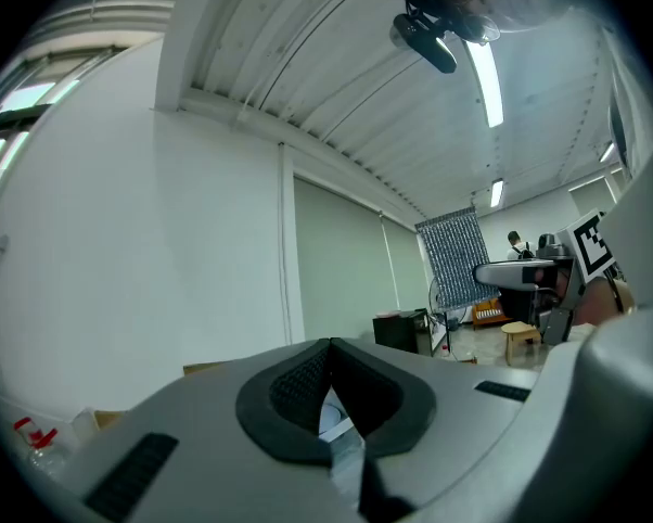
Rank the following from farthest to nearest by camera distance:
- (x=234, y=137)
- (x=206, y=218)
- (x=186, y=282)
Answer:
(x=234, y=137)
(x=206, y=218)
(x=186, y=282)

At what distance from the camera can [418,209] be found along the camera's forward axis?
341.9cm

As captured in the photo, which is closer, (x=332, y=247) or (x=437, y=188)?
(x=332, y=247)

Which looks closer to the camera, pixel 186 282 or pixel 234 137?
pixel 186 282

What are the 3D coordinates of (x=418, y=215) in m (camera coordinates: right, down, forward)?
(2.168, -1.093, 3.514)

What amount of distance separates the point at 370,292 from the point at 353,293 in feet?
1.08

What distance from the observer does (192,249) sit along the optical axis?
0.73 metres

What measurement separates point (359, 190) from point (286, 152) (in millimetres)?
1188

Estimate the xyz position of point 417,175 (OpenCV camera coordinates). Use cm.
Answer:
(138.0, -131.7, 214.6)

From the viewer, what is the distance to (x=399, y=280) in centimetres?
257.4

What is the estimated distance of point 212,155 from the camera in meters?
0.89

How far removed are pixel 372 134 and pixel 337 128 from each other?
1.247 feet

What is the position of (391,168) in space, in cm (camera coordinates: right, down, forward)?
(90.8, -130.7, 204.0)

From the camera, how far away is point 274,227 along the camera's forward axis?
1113mm

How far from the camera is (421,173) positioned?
2.09 meters

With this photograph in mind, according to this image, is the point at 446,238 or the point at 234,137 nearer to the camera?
the point at 446,238

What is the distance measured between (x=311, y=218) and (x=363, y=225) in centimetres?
94.1

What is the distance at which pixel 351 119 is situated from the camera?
1.27 m

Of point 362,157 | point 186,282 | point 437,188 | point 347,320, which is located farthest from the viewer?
point 437,188

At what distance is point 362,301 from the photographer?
1815 mm

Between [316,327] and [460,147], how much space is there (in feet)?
8.68

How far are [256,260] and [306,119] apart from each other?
1.37 meters

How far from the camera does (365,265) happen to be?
2019 mm
